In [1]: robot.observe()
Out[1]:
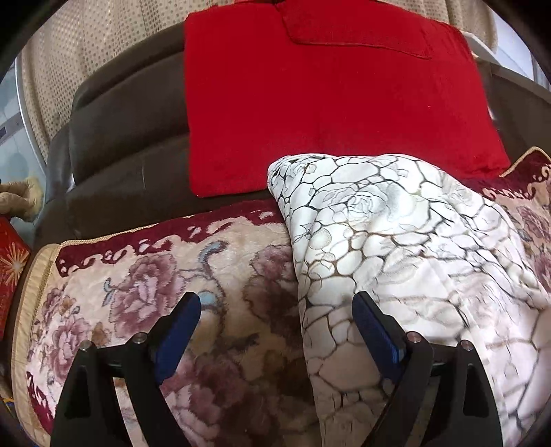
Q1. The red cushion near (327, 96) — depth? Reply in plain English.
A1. Close to 33.9 cm.

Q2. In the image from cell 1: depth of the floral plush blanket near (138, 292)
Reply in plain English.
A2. Close to 23.1 cm.

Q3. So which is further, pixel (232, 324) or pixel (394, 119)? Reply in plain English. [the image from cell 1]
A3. That's pixel (394, 119).

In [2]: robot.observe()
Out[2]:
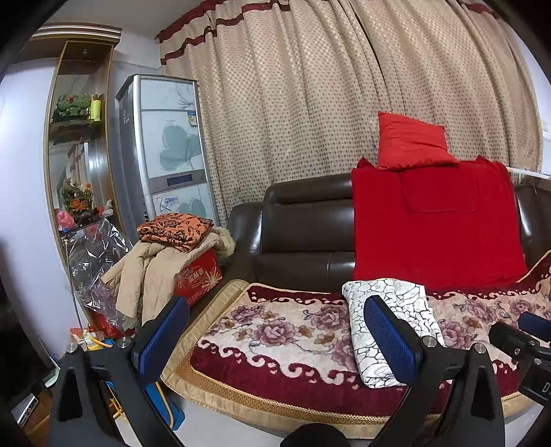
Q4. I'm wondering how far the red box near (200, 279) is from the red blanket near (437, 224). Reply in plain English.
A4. Somewhere around 99.6 cm.

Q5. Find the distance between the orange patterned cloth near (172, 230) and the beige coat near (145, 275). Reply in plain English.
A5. Roughly 18.8 cm in a straight line.

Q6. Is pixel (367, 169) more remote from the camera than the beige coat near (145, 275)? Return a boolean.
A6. true

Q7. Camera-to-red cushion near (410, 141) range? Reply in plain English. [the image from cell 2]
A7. It's about 80.5 cm away.

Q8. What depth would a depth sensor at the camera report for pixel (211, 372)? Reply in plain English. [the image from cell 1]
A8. About 14.6 cm.

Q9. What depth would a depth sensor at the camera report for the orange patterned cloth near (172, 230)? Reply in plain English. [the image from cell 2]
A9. It's about 68.5 cm away.

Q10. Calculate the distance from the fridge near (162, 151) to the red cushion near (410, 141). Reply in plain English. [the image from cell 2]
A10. About 136.3 cm, straight-line.

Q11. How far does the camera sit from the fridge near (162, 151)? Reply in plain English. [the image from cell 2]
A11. It's about 105.3 cm away.

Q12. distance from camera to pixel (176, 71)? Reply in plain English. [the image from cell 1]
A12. Its depth is about 39.1 cm.

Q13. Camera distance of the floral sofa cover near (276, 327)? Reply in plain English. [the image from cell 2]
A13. 63.8 cm or so.

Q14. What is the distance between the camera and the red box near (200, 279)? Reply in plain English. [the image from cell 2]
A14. Around 77.0 cm.

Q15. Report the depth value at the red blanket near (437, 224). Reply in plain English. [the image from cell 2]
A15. Its depth is about 68.4 cm.

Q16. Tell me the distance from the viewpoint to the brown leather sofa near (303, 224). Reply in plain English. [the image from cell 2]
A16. Depth: 103.3 cm.

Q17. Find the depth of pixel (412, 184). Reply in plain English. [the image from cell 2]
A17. 77.6 cm.

